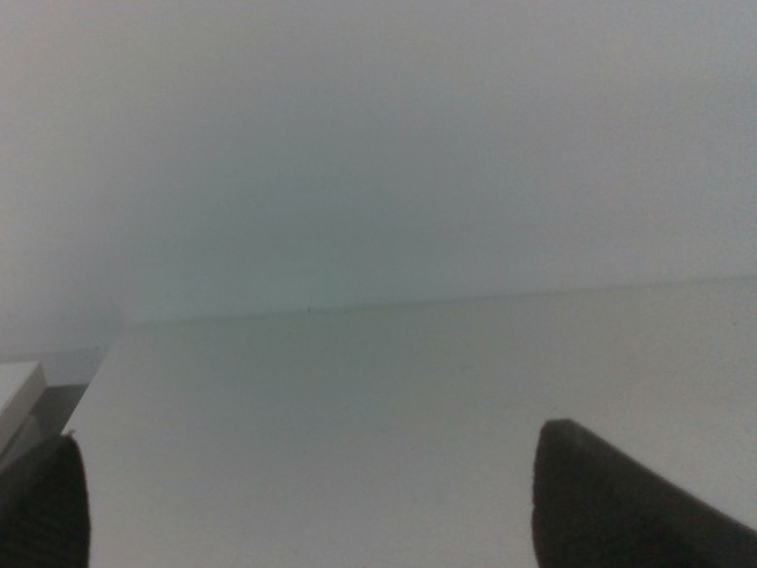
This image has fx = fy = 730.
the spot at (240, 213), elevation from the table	0.097 m
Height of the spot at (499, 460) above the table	0.000 m
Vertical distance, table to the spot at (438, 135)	0.146 m
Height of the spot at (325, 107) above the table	0.178 m
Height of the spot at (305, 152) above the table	0.144 m
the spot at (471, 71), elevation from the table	0.194 m
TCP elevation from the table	0.196 m
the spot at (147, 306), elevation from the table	0.017 m
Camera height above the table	0.269 m
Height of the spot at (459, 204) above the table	0.087 m
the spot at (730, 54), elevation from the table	0.186 m
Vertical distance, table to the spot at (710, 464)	0.000 m
